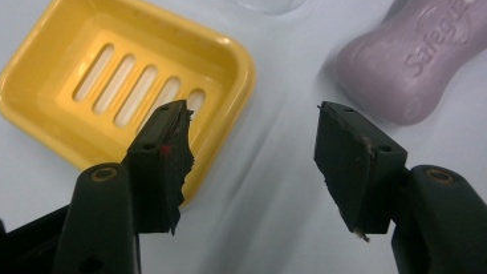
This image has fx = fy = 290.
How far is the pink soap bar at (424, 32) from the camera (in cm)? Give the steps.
Actual size ≈ 4.0 cm
Opposite edges: (402, 7), (459, 70)
Size in the image = √((459 − 402)² + (70 − 7)²) = 85 px
Depth = focal length × actual size / size in the image = 290 × 4.0 / 85 = 13.6 cm
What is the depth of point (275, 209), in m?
0.15
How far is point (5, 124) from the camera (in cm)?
19.5
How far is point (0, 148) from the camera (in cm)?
19.1
